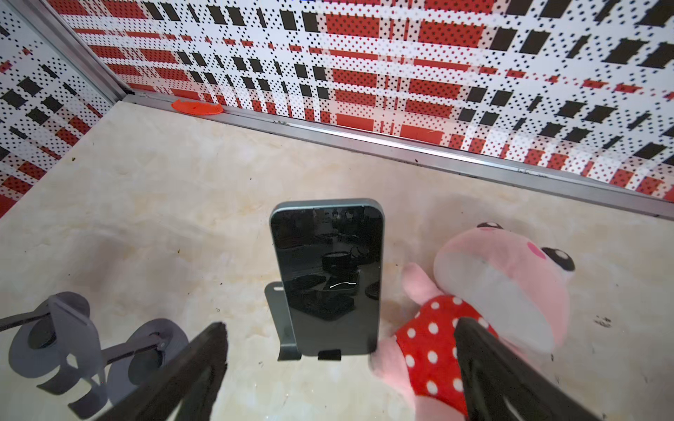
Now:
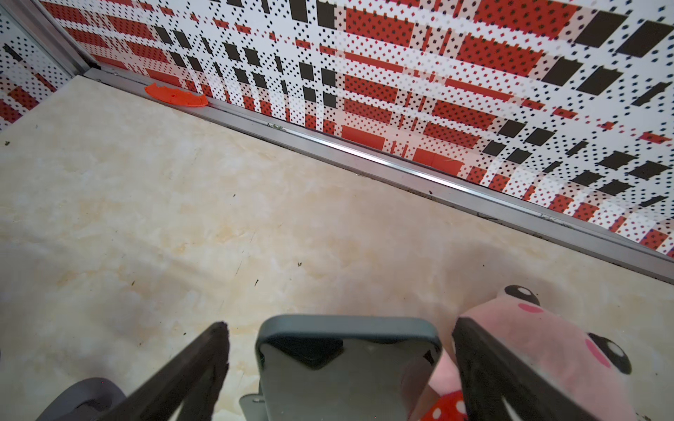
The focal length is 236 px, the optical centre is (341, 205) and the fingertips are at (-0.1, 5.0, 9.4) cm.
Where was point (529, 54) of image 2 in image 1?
[473, 28]
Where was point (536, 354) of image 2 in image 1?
[487, 255]
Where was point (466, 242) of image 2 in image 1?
[447, 195]
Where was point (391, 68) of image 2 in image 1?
[368, 57]
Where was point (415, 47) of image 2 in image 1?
[384, 37]
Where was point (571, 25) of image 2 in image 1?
[498, 1]
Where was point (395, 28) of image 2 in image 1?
[365, 24]
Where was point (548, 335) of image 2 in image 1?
[497, 241]
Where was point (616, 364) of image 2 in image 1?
[559, 263]
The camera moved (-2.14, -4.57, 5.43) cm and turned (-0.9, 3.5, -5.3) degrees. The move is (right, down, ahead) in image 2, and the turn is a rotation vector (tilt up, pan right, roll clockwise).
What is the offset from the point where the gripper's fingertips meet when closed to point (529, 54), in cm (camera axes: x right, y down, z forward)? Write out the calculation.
Same point in image 1: (473, 28)
Lens distortion: small
Corrected for the turn = (473, 28) rotated by (0.9, -3.5, 5.3) degrees = (471, 40)
Disparity in x = 471 - 529 = -58 px
Pixels from centre = 471 - 341 = 130 px
Depth = (focal length × move right - pixels from centre × move ahead) / disparity = (236 × (-2.14) - 130 × 5.43) / (-58) = (-505.04 - 705.9) / (-58) = -1210.94 / (-58) = 20.9 cm
Right of the camera ≈ 16.7 cm
Down from the camera ≈ -12.6 cm
Offset = (right, down, depth) - fingertips = (16.7, -12.6, 20.9) - (-0.1, 5.0, 9.4) = (16.8, -17.6, 11.5) cm
Between the fingers? no
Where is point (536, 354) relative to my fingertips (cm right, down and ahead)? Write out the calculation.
Same point in image 1: (487, 255)
Lens distortion: small
Corrected for the turn = (487, 255) rotated by (0.9, -3.5, 5.3) degrees = (463, 262)
Disparity in y = 262 - 354 = -92 px
Pixels from centre = 262 - 205 = 57 px
Depth = (focal length × move down - pixels from centre × move ahead) / disparity = (236 × (-4.57) - 57 × 5.43) / (-92) = (-1078.52 - 309.51) / (-92) = -1388.03 / (-92) = 15.1 cm
Right of the camera ≈ 12.5 cm
Down from the camera ≈ 9.0 cm
Offset = (right, down, depth) - fingertips = (12.5, 9.0, 15.1) - (-0.1, 5.0, 9.4) = (12.6, 4.0, 5.7) cm
Between the fingers? no
